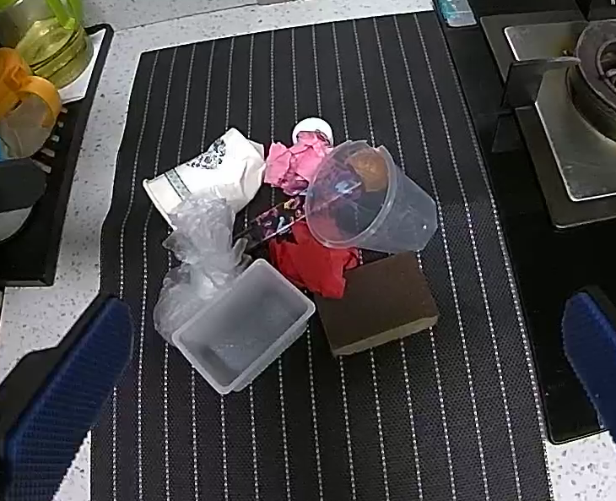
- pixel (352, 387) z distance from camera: 0.330 m
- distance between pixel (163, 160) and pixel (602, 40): 0.392 m
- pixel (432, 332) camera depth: 0.336 m
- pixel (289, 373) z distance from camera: 0.340 m
